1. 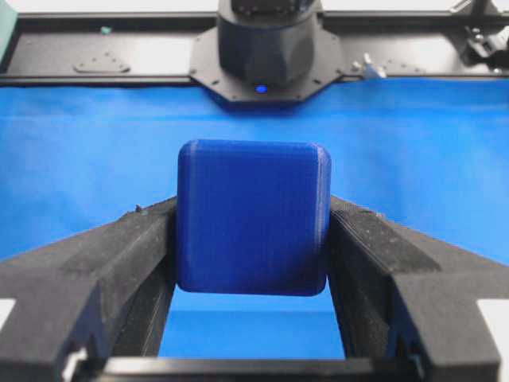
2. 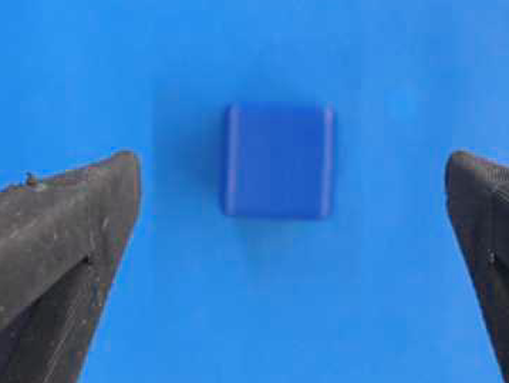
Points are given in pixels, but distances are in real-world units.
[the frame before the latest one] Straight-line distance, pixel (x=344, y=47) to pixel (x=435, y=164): 22.8 centimeters.
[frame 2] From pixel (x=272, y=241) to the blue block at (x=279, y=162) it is 4.9 centimeters.
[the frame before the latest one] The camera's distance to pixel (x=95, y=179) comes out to 50.8 centimeters.
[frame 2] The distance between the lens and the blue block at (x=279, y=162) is 31.6 centimeters.
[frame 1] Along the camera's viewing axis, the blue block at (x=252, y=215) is 13.7 centimeters out.
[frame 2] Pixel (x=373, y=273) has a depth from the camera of 35.6 centimeters.
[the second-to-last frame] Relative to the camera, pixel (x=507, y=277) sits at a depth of 9.0 centimeters.
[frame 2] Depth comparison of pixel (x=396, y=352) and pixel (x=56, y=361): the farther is pixel (x=396, y=352).
